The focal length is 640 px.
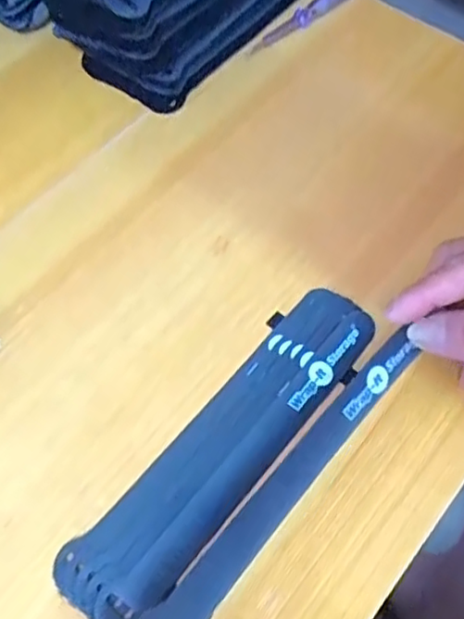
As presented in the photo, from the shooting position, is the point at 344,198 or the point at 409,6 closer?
the point at 344,198

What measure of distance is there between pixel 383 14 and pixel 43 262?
0.30 m

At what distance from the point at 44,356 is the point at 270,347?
123 millimetres

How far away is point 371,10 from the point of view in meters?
0.47

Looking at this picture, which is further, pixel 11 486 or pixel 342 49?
pixel 342 49

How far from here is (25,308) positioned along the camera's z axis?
0.37 meters

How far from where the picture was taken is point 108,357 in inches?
13.84

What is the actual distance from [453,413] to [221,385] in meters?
0.12

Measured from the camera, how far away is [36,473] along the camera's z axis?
0.33 metres

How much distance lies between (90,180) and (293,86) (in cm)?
16.3

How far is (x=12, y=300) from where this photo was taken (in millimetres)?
375

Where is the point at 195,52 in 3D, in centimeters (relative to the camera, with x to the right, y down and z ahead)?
(-2.4, -17.1, 43.0)

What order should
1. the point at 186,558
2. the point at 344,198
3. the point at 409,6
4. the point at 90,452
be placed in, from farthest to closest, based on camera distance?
1. the point at 409,6
2. the point at 344,198
3. the point at 90,452
4. the point at 186,558

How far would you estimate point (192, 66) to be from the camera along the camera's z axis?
1.420 feet

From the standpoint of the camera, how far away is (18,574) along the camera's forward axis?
30.6 cm

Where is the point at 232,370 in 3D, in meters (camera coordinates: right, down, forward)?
(0.001, 0.032, 0.343)

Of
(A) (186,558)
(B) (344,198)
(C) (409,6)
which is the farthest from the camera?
(C) (409,6)

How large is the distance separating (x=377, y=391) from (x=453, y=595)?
18.64 inches

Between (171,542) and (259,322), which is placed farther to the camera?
(259,322)

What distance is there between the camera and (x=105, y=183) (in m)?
0.40

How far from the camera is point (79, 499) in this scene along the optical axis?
1.053ft

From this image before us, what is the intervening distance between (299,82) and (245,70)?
39 mm

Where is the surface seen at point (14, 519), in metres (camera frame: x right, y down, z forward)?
(-0.105, 0.102, 0.317)
